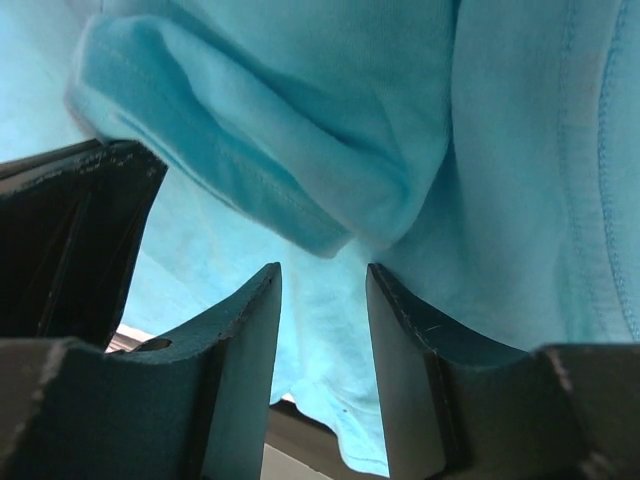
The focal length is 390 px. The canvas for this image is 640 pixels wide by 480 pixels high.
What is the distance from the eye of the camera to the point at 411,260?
0.136m

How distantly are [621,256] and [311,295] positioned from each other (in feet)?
0.457

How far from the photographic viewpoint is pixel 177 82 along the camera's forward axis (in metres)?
0.111

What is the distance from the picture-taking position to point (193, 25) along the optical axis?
0.111m

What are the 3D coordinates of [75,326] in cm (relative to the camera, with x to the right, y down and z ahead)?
(-8.4, 2.9, 12.7)

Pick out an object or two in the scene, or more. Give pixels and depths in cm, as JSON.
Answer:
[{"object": "turquoise cloth", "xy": [330, 150], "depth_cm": 11.3}]

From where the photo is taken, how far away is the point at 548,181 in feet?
0.294

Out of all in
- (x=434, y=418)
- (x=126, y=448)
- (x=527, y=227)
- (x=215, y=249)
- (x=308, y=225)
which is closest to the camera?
(x=126, y=448)

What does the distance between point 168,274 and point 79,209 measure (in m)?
0.194

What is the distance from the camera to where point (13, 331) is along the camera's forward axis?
11.0 cm

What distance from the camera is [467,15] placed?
0.075m

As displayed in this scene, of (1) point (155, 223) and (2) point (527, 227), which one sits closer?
(2) point (527, 227)

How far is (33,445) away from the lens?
0.032 m

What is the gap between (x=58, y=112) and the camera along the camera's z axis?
0.241m

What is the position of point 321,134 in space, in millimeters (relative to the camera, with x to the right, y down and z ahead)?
(0, -32, 113)

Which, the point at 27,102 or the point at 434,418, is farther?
the point at 27,102

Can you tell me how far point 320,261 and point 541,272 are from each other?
0.097m

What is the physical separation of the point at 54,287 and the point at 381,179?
4.33 inches
